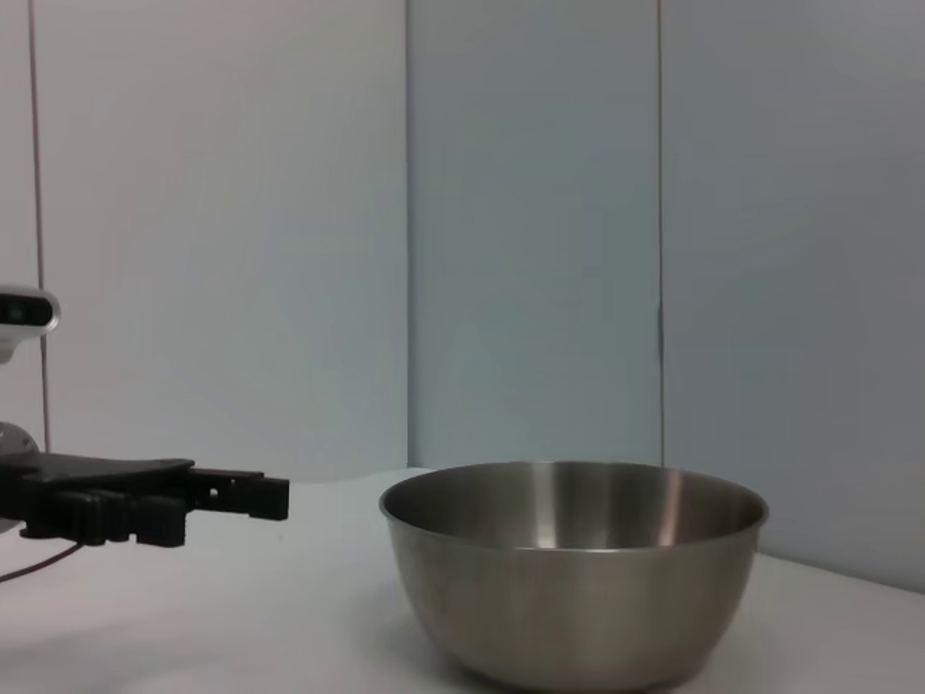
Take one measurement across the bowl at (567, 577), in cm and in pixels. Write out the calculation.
Real span: about 17.6 cm
Edge pixels: (401, 576), (747, 576)
Apparent span = 747 - 401 = 346 px
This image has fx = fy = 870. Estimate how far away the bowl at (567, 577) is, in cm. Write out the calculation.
Depth = focal length * real span / apparent span = 870 * 17.6 / 346 = 44.3 cm
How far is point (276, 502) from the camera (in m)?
0.454
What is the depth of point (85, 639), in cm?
53.5
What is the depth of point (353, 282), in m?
1.025
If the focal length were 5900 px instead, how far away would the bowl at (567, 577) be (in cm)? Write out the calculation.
Depth = focal length * real span / apparent span = 5900 * 17.6 / 346 = 300.1 cm
